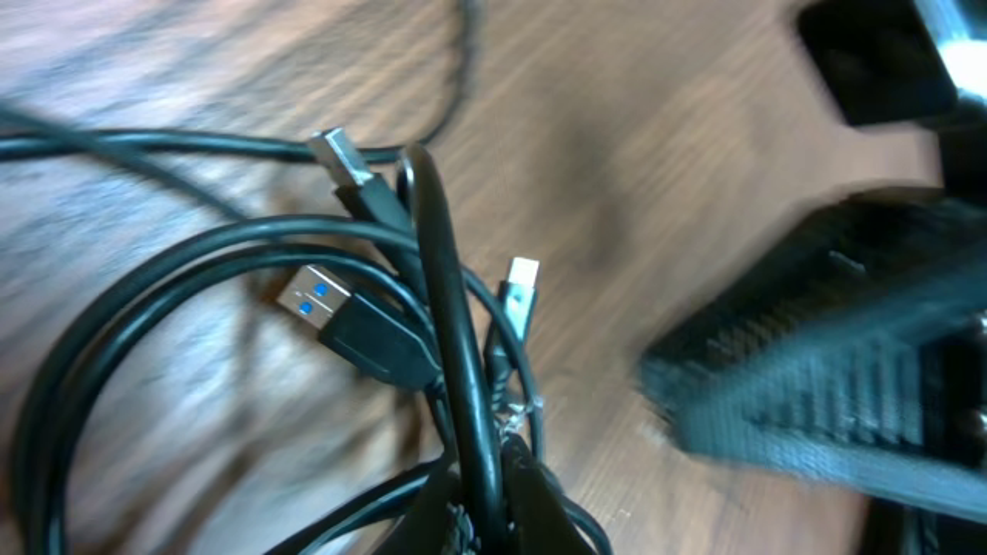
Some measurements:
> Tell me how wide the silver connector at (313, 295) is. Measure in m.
0.013 metres
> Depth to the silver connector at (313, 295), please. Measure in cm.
12.2 centimetres
